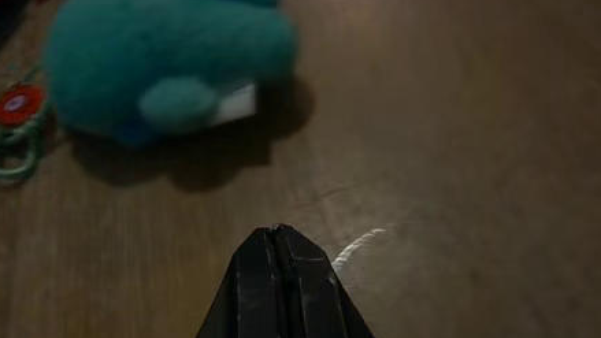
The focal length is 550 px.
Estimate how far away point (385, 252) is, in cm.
14.7
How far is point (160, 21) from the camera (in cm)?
17.8
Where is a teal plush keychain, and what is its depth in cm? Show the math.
Position in the image: (164, 52)
Endpoints: (46, 77), (291, 24)
Apparent size = √((291 - 46)² + (77 - 24)²) = 251 px
Actual size ≈ 8.9 cm
Depth = focal length × actual size / apparent size = 550 × 8.9 / 251 = 19.5 cm
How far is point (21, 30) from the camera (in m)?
0.294
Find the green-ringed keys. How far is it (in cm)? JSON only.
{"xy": [8, 132], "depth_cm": 22.9}
